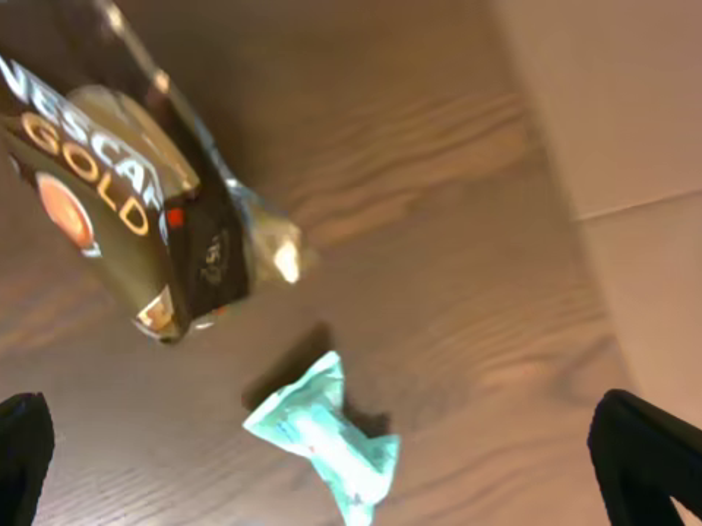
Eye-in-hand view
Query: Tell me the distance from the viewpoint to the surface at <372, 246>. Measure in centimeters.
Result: Looks like 42.2 cm.
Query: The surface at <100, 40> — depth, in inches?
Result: That's 7.3 in.
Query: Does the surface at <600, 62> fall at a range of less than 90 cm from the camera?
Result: yes
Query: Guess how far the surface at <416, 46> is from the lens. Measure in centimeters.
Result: 45.5 cm.
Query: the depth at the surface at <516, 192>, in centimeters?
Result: Roughly 47.4 cm from the viewpoint.
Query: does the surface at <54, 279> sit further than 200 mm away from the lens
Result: yes
